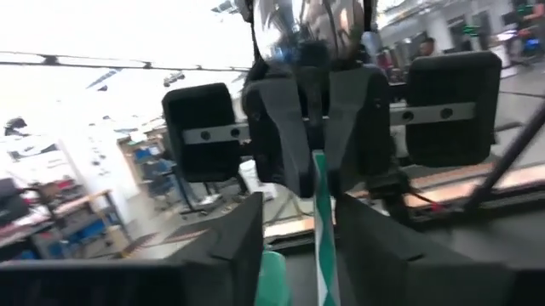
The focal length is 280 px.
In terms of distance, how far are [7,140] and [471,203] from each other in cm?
529.5

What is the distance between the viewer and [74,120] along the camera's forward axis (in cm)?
446.6

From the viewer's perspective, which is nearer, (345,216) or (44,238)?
(345,216)

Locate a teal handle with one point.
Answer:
(321, 216)

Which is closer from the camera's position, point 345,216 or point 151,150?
point 345,216

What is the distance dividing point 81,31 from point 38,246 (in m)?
2.200

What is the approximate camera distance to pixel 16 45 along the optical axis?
7.548ft

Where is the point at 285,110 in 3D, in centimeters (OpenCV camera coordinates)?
(0.6, -2.3, 14.2)

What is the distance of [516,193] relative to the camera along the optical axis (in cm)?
55.7

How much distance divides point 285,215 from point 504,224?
9.171 feet

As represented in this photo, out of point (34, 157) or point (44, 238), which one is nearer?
point (44, 238)

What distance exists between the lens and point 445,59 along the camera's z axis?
14.7 cm

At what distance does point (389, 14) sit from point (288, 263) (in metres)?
4.913

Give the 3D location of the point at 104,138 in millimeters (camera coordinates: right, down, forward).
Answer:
(-2996, -306, 4807)

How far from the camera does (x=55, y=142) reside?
4262mm

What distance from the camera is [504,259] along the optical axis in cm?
42.9

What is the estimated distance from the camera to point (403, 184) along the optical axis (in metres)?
0.588

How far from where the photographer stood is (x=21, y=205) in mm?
2589
